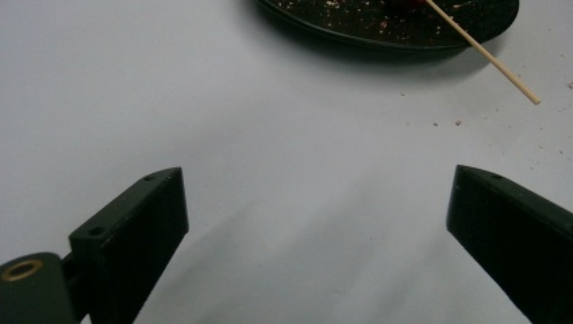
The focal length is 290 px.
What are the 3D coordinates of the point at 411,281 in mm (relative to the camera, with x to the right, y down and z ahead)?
(50, 48, 116)

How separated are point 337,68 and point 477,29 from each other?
0.10 m

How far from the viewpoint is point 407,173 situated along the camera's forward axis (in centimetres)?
14.5

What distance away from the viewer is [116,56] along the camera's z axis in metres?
0.18

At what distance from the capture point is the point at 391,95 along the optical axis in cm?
17.5

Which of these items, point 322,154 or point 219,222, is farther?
point 322,154

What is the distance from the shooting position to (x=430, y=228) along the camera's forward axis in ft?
0.42

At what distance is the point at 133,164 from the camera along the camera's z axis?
13.7 cm

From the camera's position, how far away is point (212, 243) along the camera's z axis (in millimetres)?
120

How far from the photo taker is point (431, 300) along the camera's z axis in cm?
11.3

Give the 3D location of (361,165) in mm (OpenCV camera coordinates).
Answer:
(37, 2, 146)

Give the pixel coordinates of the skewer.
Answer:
[504,70]

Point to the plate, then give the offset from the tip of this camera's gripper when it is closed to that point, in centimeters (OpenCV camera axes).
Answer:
(352, 35), offset (2.7, -7.9, 5.1)

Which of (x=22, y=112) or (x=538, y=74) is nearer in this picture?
(x=22, y=112)

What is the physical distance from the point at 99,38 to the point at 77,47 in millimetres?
14

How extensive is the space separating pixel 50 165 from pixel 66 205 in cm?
2.5

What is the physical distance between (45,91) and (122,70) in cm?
4.0

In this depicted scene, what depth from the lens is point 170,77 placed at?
17.0 cm

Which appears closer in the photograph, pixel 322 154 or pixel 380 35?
pixel 322 154
